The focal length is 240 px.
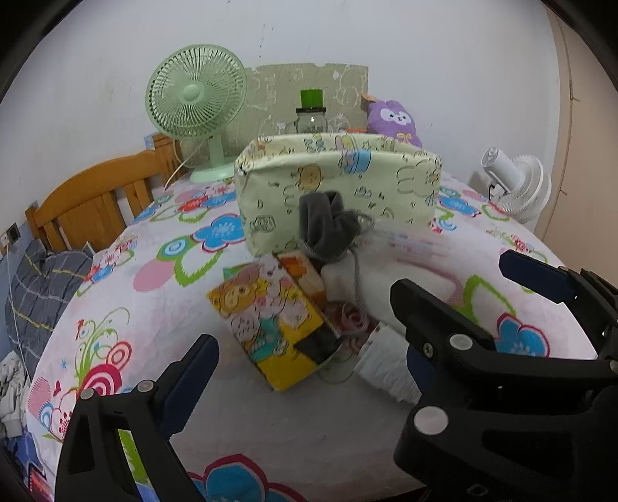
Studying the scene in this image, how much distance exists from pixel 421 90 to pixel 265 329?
804 millimetres

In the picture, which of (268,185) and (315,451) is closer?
(315,451)

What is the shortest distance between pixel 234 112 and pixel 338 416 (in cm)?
51.8

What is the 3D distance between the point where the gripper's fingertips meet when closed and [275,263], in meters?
0.05

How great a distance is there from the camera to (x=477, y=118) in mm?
571

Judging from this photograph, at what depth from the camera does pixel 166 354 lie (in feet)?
0.48

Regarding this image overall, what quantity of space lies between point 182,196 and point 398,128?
1.761 feet

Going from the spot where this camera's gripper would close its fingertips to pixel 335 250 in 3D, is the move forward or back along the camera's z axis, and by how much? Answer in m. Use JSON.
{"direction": "forward", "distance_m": 0.046}

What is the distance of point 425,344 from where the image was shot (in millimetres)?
66

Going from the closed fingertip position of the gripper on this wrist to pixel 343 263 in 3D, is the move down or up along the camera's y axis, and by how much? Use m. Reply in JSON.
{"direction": "up", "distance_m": 0.040}

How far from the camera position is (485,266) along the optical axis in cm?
21.1

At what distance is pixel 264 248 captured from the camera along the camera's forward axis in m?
0.23

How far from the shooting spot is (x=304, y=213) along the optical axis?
0.19 m

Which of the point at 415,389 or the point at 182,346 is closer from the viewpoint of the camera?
the point at 415,389

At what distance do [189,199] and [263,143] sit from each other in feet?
0.68

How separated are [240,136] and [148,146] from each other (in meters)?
0.30

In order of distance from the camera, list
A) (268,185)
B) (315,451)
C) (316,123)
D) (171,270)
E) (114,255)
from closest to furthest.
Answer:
(315,451), (268,185), (171,270), (114,255), (316,123)

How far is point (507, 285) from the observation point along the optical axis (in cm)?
18.6

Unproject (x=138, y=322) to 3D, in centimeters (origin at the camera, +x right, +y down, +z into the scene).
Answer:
(-15.7, 4.7, 17.0)

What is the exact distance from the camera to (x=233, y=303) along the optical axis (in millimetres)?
127

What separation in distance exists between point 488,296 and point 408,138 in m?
0.49

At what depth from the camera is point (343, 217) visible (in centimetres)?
16.8

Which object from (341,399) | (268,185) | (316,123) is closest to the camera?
(341,399)

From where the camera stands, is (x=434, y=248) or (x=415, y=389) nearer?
(x=415, y=389)

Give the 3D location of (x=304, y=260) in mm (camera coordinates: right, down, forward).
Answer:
(-6, -7, 187)

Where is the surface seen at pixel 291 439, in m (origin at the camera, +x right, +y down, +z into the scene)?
(-0.011, 0.092, 0.106)

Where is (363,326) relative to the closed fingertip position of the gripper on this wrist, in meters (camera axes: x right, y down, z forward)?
(0.035, 0.003, 0.022)
